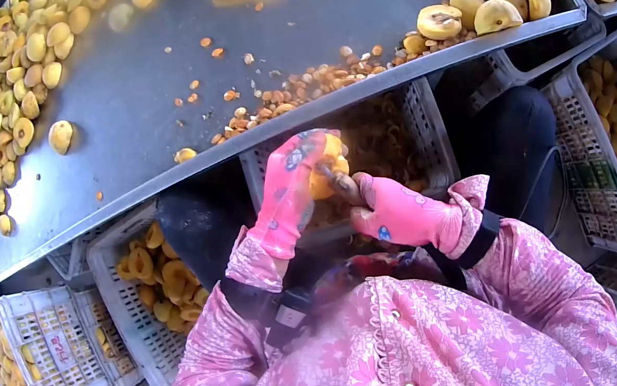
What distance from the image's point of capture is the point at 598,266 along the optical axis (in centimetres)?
68.3

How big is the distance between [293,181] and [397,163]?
470 mm

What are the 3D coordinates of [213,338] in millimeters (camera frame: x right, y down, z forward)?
(-101, 153, 300)

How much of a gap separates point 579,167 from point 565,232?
22.5cm

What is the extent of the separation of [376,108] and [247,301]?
0.63 metres

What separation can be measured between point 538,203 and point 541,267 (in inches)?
4.71

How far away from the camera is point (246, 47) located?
1.493 ft

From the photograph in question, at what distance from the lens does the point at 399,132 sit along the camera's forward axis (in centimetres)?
72.9

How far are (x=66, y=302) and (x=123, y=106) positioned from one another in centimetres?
62.5

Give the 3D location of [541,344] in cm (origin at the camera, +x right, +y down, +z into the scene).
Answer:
(19.2, 13.4, 19.3)

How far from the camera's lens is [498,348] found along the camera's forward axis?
200 mm

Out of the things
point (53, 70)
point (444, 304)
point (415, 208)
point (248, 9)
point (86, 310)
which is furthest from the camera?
point (86, 310)

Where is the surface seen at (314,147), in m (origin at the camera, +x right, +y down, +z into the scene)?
(0.006, -0.046, 0.323)

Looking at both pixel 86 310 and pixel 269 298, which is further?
pixel 86 310

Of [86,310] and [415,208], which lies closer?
[415,208]

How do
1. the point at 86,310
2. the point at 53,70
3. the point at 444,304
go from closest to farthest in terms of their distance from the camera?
1. the point at 444,304
2. the point at 53,70
3. the point at 86,310

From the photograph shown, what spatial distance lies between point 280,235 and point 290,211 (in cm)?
2.6

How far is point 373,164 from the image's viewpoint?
2.392ft

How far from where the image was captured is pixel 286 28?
0.44m

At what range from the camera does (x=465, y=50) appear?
0.33 m

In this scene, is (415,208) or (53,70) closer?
(415,208)

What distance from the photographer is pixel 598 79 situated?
56.8 centimetres

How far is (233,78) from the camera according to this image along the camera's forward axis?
1.506 ft
